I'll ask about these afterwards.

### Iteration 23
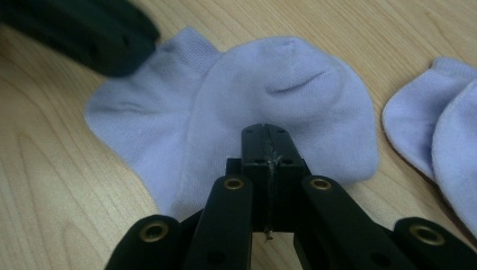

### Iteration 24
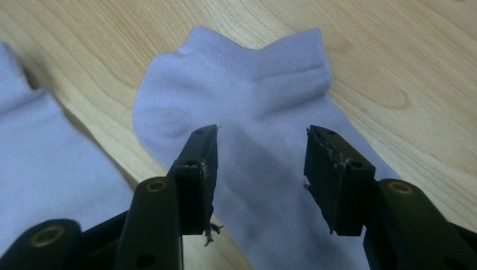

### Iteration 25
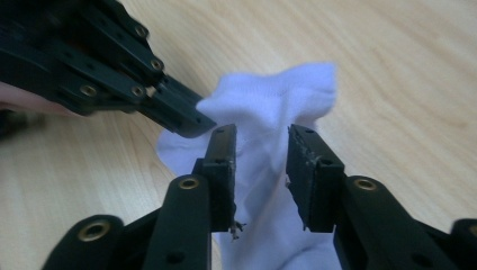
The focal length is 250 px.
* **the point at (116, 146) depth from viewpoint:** 0.206m
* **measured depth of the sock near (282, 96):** 0.118m
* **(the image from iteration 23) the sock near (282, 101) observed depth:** 0.109m
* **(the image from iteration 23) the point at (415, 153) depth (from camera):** 0.113m
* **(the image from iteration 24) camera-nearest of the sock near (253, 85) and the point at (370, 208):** the point at (370, 208)
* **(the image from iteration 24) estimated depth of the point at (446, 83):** 0.126m
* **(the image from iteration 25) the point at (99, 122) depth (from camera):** 0.217m
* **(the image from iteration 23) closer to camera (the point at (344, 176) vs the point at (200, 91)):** the point at (344, 176)
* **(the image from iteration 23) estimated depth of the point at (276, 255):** 0.097m
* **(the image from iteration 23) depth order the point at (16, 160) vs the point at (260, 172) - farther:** the point at (16, 160)
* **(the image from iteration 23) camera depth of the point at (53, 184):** 0.107m
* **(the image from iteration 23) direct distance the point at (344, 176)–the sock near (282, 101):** 0.040m
